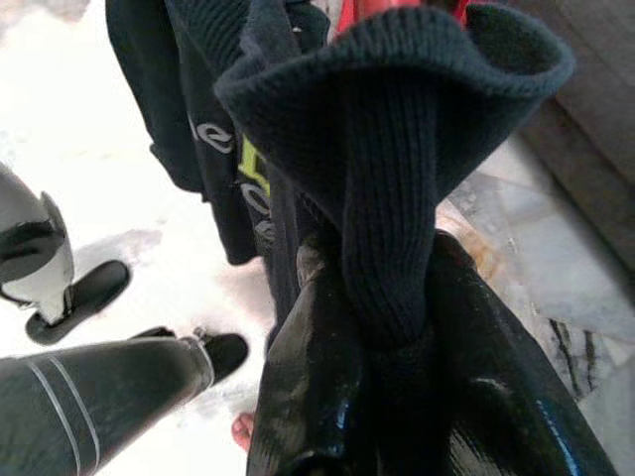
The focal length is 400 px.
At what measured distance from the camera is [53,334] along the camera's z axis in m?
0.643

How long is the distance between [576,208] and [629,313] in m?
0.239

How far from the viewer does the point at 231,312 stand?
711mm

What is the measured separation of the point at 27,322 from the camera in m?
0.646

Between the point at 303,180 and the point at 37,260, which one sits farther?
the point at 37,260

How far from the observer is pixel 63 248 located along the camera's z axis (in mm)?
431

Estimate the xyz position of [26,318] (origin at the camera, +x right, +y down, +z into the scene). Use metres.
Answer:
(-0.487, 0.143, 0.661)

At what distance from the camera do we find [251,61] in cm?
6.7

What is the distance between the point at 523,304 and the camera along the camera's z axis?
0.800 m

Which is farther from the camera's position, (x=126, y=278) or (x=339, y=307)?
(x=126, y=278)

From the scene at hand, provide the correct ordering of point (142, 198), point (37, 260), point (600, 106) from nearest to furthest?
point (37, 260), point (600, 106), point (142, 198)

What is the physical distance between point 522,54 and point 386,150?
33 mm

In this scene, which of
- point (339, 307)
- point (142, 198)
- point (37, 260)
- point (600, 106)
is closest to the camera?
point (339, 307)

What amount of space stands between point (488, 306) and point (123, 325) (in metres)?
0.732

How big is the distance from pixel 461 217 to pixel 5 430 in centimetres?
80.6

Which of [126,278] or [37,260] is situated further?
[126,278]

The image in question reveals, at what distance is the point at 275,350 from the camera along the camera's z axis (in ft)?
0.199

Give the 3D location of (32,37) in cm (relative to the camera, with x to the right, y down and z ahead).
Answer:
(-60.3, -41.5, 83.7)

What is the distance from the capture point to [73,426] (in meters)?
0.207

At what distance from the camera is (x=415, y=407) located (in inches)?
2.41

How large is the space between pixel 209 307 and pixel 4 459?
0.536 metres

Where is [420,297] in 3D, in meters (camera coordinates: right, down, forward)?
(0.016, 0.010, 0.063)

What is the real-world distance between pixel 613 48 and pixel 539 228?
37.9 cm
